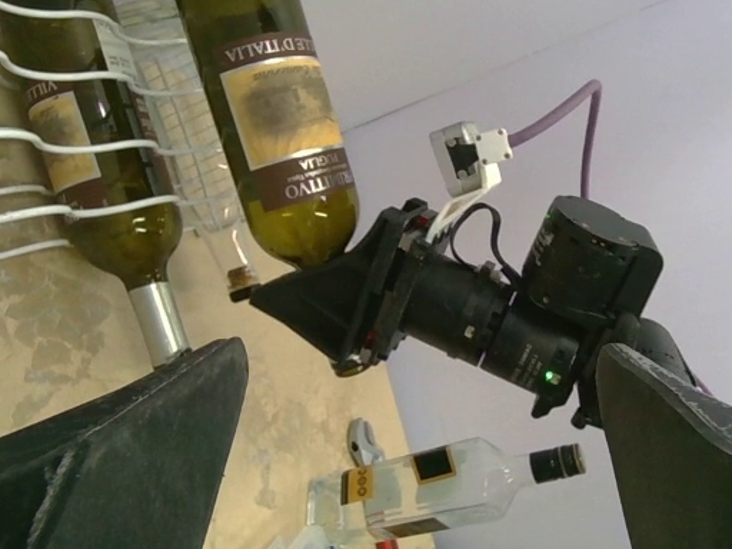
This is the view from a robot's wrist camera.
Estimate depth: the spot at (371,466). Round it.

64 centimeters.

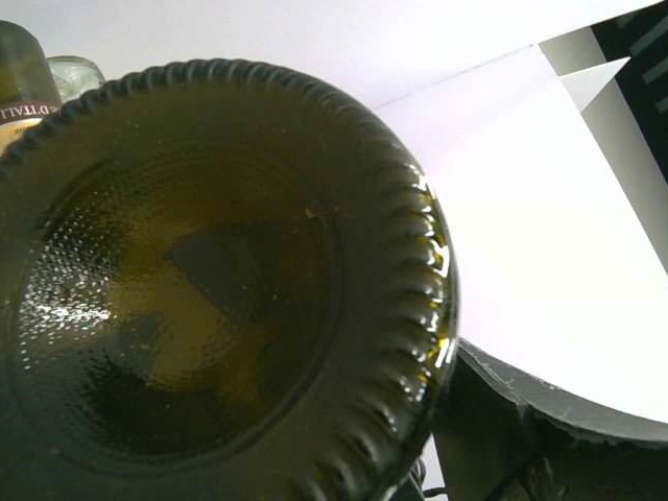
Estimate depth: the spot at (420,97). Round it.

97 centimeters.

